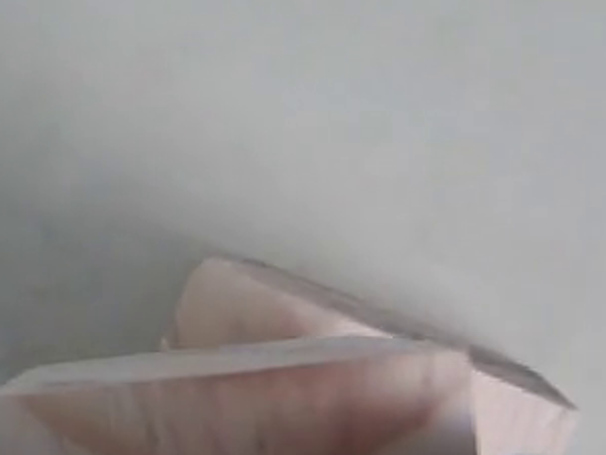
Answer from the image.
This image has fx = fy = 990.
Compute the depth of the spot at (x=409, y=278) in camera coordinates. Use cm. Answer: It's 27.2cm away.
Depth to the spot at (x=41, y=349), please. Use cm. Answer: Estimated at 28.3cm.
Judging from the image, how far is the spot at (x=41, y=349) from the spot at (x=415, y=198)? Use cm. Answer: Around 11.5cm.
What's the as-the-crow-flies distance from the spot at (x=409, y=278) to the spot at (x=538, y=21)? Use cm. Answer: It's about 7.6cm.
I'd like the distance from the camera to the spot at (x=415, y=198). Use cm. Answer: Roughly 27.3cm.
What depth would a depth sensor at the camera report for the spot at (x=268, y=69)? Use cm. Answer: About 27.9cm.
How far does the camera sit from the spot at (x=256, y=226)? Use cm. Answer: The depth is 27.8cm.
